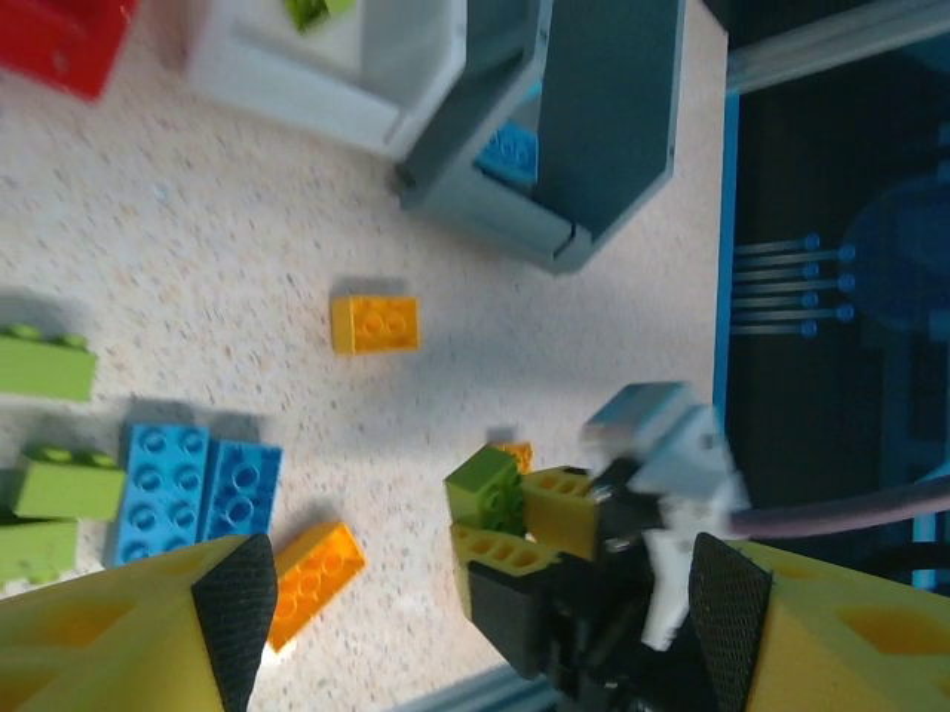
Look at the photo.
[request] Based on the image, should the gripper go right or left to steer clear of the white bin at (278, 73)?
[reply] Right
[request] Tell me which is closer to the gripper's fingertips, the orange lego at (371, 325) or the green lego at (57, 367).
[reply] The green lego
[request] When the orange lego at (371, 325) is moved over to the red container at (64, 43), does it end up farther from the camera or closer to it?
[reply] Closer
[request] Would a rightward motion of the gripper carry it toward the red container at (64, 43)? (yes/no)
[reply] No
